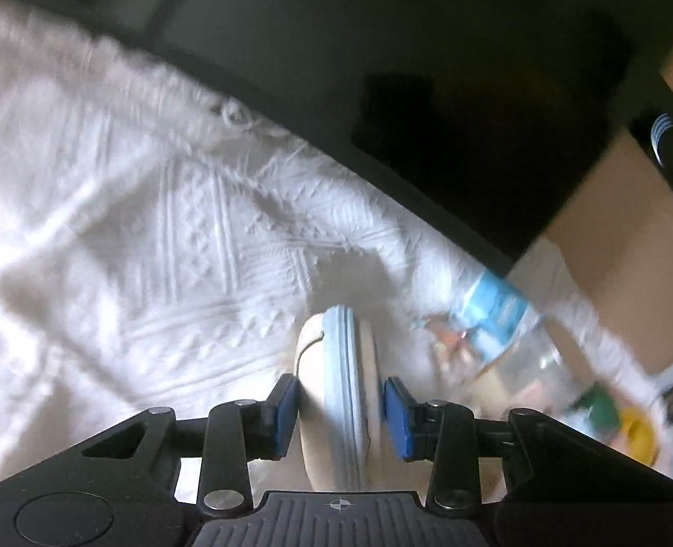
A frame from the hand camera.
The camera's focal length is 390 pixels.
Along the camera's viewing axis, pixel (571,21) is twenty-three centimetres out.
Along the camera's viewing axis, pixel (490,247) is thirty-three centimetres out.
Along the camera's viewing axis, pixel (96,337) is seventeen centimetres out.
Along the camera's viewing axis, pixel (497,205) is thirty-one centimetres out.
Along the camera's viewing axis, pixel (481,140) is twenty-nine centimetres out.
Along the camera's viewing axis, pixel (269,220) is twenty-six centimetres out.
